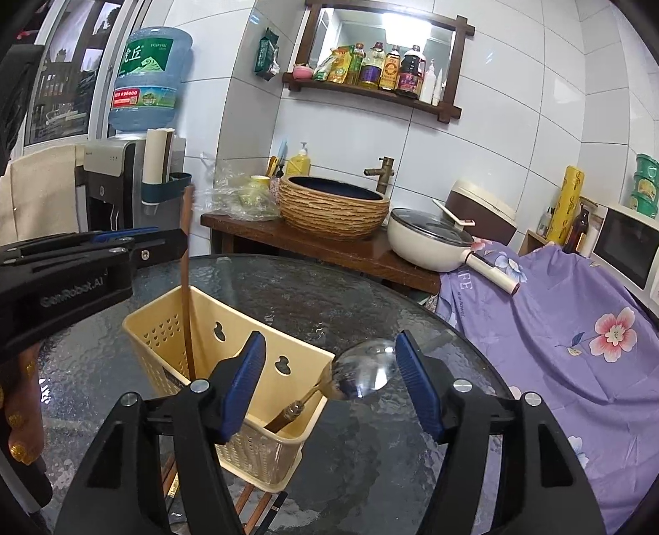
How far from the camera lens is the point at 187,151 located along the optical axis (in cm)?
77.1

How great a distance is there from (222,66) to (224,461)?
1007mm

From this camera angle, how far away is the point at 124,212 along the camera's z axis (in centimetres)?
60.7

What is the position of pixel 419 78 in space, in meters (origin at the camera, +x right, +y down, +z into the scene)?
(0.344, -0.726, 0.756)

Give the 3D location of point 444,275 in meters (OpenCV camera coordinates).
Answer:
(0.345, 0.023, 0.723)

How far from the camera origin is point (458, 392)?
0.067 m

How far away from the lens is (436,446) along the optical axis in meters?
0.246

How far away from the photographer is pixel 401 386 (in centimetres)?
33.6

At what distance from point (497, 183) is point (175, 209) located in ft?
4.403

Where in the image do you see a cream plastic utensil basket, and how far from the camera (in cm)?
(161, 332), 16.9 cm

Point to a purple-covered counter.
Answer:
(561, 332)

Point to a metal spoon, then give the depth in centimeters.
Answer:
[363,368], 11.6 centimeters

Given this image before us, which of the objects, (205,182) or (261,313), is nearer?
(261,313)

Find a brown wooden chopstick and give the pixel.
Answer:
[187,290]

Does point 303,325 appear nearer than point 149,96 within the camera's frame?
Yes

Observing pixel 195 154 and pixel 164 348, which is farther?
pixel 195 154

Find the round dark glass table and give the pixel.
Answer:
[372, 438]

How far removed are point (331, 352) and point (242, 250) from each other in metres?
0.607

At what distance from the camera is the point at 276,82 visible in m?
0.895

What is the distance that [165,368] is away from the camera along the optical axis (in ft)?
0.398

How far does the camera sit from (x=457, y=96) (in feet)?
2.718

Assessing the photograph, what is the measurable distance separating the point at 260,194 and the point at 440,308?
674 millimetres
